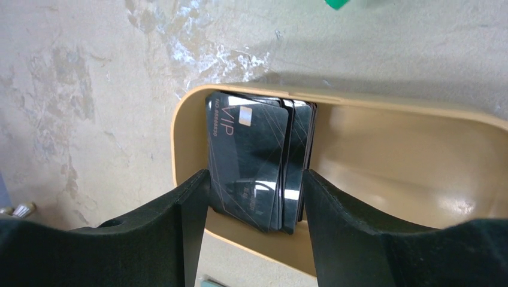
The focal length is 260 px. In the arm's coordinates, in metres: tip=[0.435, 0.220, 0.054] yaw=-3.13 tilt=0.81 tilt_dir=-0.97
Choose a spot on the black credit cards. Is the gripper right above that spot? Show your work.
Black credit cards: at (258, 161)
Going straight down, the gripper lands at: (265, 168)
Offset right in the picture ≈ -0.005 m
Offset up in the picture ≈ 0.004 m
Picture right, in the arm's axes = (cos(yaw), sin(yaw)) = (cos(-3.13), sin(-3.13)) = (-1.000, -0.012)
Picture up, in the arm's axes = (-sin(yaw), cos(yaw)) = (0.012, -1.000)
Move = offset right * picture right + offset up * picture up = -0.005 * (-1.000, -0.012) + 0.004 * (0.012, -1.000) = (0.005, -0.004) m
Goal = tip + move = (0.435, 0.220) + (0.005, -0.004) = (0.440, 0.216) m
Length of the move = sqrt(0.005^2 + (-0.004)^2) = 0.006 m
Lined up (within 0.02 m)? 0.006 < 0.02, so yes
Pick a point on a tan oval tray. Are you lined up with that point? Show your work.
Tan oval tray: at (419, 143)
Going straight down, the gripper lands at: (265, 168)
Offset right in the picture ≈ 0.079 m
Offset up in the picture ≈ 0.020 m
Picture right, in the arm's axes = (cos(yaw), sin(yaw)) = (cos(-3.13), sin(-3.13)) = (-1.000, -0.012)
Picture up, in the arm's axes = (-sin(yaw), cos(yaw)) = (0.012, -1.000)
Move = offset right * picture right + offset up * picture up = 0.079 * (-1.000, -0.012) + 0.020 * (0.012, -1.000) = (-0.079, -0.021) m
Goal = tip + move = (0.435, 0.220) + (-0.079, -0.021) = (0.356, 0.199) m
Length of the move = sqrt((-0.079)^2 + (-0.021)^2) = 0.082 m
Lined up (within 0.02 m)? 0.082 >= 0.02, so no
